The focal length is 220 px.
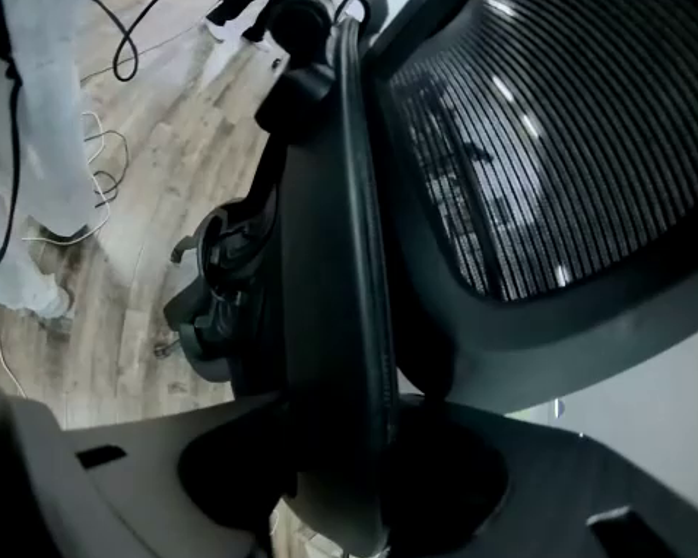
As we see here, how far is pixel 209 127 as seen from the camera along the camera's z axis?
0.955 m

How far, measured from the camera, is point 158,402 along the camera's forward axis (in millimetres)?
608

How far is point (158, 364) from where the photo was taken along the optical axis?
2.132 feet

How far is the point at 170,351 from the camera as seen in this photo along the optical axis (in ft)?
2.284

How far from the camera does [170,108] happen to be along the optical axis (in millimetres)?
775

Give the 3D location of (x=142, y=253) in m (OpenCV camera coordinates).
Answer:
(-0.817, -0.103, 0.672)

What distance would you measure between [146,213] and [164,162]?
27.5 centimetres

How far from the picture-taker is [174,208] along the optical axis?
0.793m

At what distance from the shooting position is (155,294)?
2.278 feet

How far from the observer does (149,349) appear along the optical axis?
0.637 m

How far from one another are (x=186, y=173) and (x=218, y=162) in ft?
0.638

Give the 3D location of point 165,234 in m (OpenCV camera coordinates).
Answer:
(-0.771, -0.190, 0.755)

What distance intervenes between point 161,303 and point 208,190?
0.577 metres

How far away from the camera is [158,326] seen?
2.239 feet

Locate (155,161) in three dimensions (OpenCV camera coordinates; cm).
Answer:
(-87.6, -53.9, 73.0)
